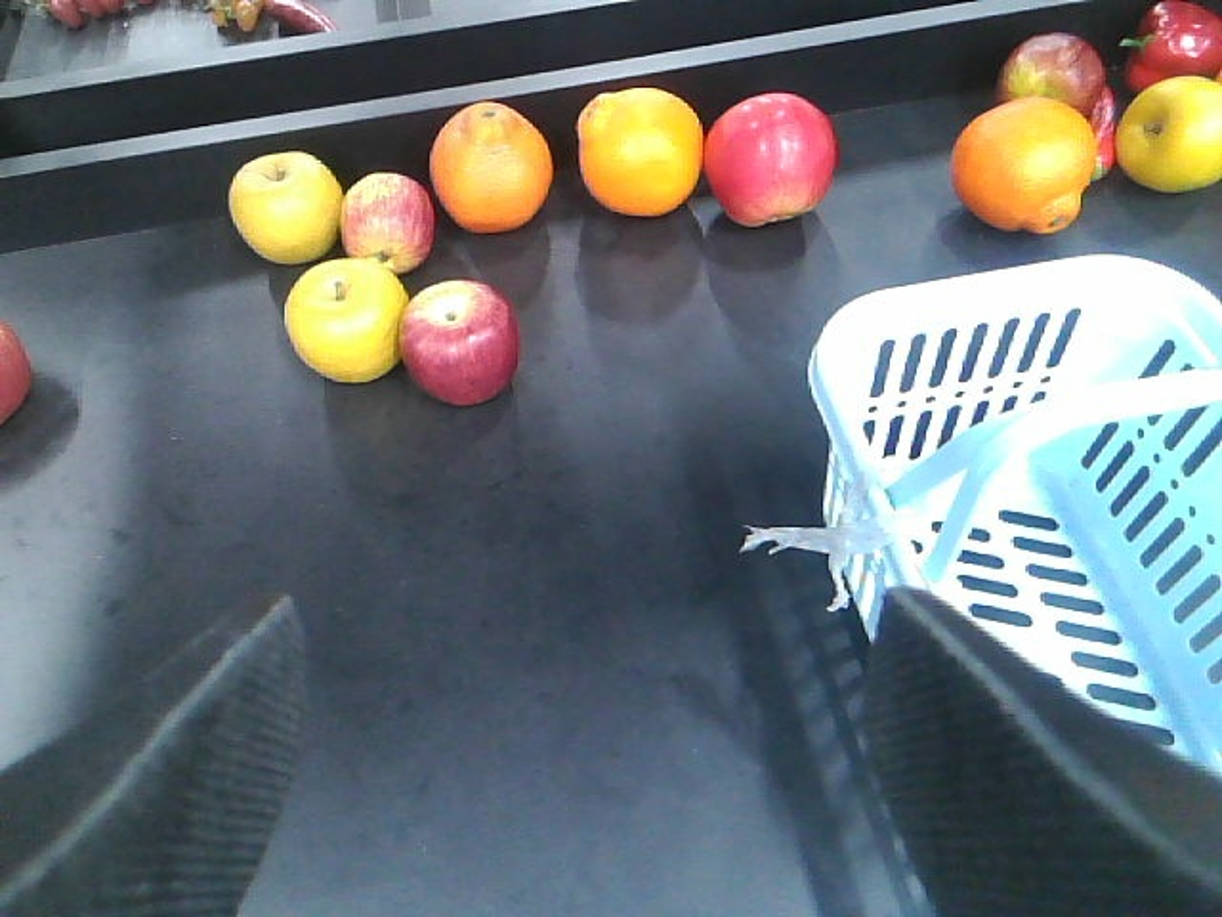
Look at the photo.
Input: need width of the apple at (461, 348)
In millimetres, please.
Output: 74
